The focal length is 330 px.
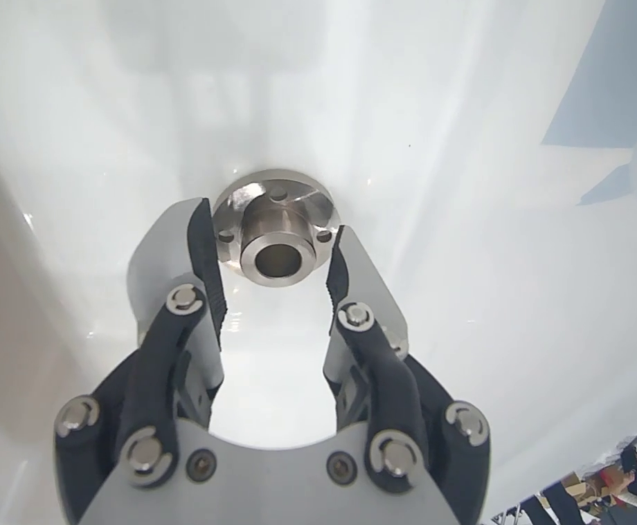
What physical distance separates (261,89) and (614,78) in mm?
140

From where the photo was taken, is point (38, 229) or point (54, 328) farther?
point (54, 328)

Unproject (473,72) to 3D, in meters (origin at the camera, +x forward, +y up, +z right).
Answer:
(0.116, 0.066, 0.054)

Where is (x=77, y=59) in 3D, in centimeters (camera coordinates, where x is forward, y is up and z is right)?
(8.7, 6.3, -7.5)

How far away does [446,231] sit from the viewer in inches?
6.66

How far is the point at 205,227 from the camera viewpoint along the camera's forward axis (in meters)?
0.12

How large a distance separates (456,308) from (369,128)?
5.60 inches

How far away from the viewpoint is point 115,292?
0.506 feet

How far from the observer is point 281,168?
12.6 cm

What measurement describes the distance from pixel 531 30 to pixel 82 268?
0.20 metres

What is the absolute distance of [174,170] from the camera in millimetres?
118

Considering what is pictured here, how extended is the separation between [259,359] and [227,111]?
0.16 m

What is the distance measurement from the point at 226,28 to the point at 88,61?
4.5 cm

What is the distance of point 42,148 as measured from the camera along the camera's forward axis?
0.10 metres

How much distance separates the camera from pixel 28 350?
126 mm

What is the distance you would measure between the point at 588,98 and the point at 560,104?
0.044 ft

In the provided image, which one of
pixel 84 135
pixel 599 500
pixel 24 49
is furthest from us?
pixel 599 500

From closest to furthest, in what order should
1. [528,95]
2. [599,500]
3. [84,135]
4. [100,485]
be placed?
[100,485]
[84,135]
[528,95]
[599,500]

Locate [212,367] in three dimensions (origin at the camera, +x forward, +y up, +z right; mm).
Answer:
(92, -30, -30)

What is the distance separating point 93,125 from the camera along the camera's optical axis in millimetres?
101

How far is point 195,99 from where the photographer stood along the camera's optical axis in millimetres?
103

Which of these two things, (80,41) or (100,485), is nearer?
(100,485)

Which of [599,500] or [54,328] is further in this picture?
[599,500]
